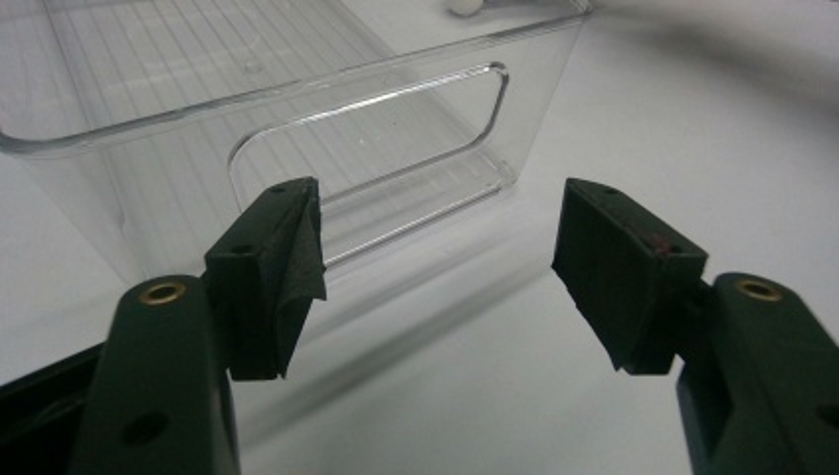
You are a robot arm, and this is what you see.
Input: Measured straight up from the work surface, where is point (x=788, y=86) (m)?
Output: It's 0.000 metres up.
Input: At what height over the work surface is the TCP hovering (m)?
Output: I'd estimate 0.055 metres.
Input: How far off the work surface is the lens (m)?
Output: The camera is at 0.136 metres.
